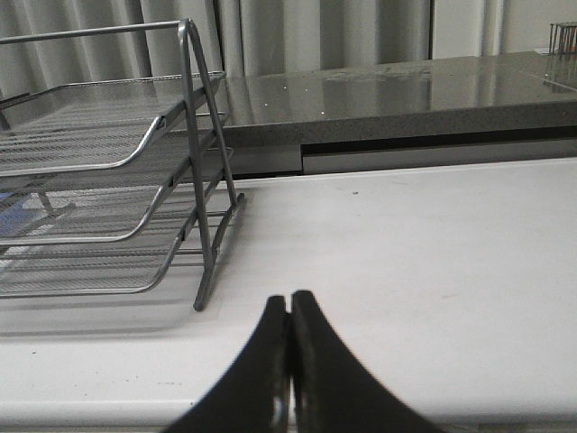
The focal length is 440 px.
sensor-to-point at (115, 334) distance (cm):
42.6
distance from the point at (22, 279) to the point at (450, 276) (cm):
48.5
camera depth of the point at (38, 412) (cm):
35.2
